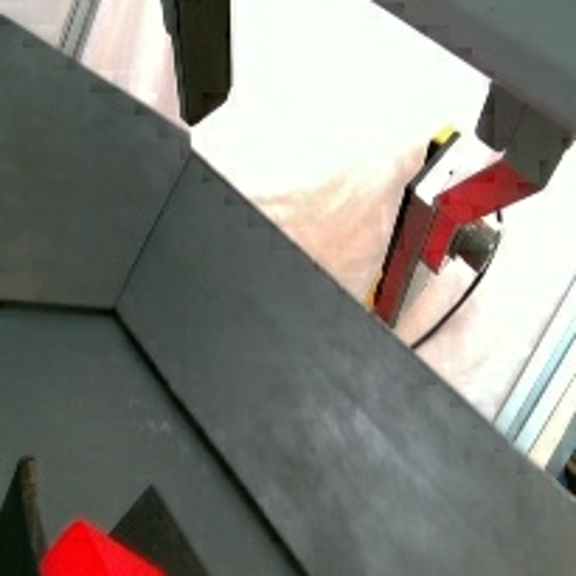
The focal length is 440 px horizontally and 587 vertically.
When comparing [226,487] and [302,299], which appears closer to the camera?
[226,487]

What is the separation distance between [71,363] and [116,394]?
0.145ft

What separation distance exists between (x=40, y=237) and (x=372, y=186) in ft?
1.295

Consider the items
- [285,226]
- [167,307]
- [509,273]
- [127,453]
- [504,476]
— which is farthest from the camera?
[285,226]

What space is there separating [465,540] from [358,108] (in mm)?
415

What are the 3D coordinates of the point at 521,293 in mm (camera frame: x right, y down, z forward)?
(263, 5, 511)

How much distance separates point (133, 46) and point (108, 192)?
0.436m

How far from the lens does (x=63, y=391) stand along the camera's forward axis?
346 mm

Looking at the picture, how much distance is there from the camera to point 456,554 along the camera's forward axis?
371mm

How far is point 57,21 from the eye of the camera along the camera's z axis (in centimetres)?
86.6

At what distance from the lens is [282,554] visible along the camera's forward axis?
0.369 meters

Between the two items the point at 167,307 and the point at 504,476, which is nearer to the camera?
the point at 504,476

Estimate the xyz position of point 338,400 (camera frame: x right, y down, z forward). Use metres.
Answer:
(0.049, 0.082, 0.434)

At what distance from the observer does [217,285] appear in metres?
0.495

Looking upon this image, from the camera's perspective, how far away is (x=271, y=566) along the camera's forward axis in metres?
0.352

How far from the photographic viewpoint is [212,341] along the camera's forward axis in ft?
1.503

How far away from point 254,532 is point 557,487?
27.1 centimetres

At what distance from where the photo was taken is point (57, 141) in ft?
1.410

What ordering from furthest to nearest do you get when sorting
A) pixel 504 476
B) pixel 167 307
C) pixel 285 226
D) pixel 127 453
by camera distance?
pixel 285 226 > pixel 167 307 > pixel 504 476 > pixel 127 453

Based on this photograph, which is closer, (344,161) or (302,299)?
(302,299)

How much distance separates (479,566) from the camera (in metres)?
0.367

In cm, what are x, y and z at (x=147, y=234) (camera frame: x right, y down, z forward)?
(-17.2, -4.9, 52.8)

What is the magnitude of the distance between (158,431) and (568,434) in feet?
1.660
